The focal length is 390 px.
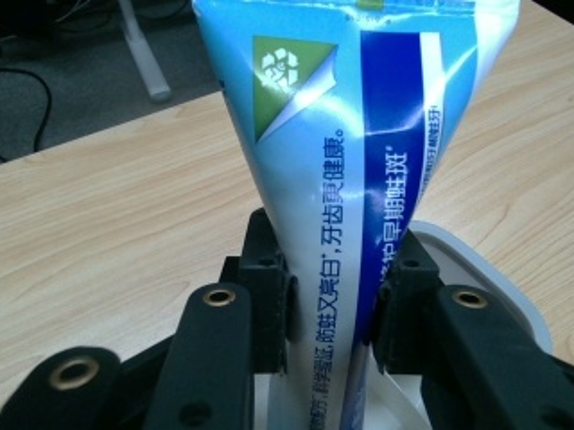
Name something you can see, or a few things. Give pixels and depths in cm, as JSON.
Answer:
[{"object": "tube", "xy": [352, 180], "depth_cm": 7.3}]

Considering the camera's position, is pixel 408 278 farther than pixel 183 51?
No

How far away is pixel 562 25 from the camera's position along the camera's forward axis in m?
0.460

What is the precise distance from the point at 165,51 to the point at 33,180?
1284mm

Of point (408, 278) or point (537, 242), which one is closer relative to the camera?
point (408, 278)

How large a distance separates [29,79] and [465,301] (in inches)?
63.99

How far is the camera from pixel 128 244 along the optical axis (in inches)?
11.13

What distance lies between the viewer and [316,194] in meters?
0.074

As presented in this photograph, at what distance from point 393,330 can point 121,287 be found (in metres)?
0.230

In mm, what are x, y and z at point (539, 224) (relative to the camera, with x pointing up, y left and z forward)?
(-8, -197, 304)

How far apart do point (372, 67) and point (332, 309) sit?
0.157ft

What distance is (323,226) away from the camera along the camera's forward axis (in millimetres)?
76

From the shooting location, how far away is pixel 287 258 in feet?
0.268

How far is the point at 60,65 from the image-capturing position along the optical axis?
1365 millimetres

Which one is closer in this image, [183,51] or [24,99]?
[24,99]

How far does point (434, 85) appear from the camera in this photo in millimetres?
69

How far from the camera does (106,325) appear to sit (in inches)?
9.85

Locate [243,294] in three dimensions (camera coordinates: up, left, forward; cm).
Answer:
(-1.5, 0.8, 7.3)
